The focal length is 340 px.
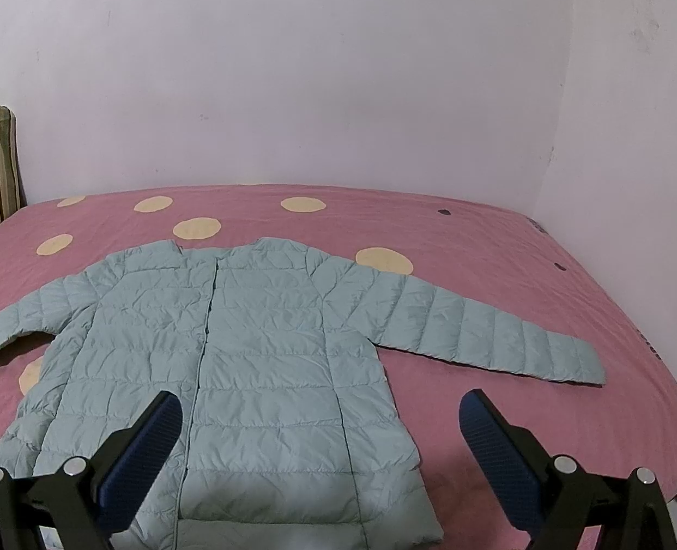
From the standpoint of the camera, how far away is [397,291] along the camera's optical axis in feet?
1.771

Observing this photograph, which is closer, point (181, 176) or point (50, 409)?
point (50, 409)

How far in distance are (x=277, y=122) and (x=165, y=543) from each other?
95.0 centimetres

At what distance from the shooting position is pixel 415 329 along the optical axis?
0.474 m

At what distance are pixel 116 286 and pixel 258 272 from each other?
0.250m

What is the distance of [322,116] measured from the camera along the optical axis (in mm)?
871

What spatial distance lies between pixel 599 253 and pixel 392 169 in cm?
67.8

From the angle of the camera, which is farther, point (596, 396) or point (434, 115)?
point (434, 115)

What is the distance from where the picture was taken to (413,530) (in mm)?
202

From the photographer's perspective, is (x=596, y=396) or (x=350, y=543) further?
(x=596, y=396)

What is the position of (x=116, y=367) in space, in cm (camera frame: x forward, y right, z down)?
(33.4, -27.2, 10.9)

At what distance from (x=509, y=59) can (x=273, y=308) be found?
3.259 feet

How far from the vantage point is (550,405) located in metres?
0.386

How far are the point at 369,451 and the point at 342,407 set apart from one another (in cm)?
5.9

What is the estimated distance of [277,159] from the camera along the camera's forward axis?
3.042 feet

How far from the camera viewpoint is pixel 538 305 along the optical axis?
597 millimetres

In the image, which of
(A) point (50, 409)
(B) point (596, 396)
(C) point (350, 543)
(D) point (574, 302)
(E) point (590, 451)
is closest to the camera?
(C) point (350, 543)

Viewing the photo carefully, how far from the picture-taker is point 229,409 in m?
0.321

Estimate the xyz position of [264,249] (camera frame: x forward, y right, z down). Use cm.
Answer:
(61.2, -13.8, -4.9)

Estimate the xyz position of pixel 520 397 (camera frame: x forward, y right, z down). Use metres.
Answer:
(0.397, 0.259, 0.165)

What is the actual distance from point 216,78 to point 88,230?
0.537 meters

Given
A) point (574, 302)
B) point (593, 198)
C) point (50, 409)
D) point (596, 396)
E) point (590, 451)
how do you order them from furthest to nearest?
point (593, 198) → point (574, 302) → point (596, 396) → point (590, 451) → point (50, 409)

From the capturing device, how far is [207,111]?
82.7cm
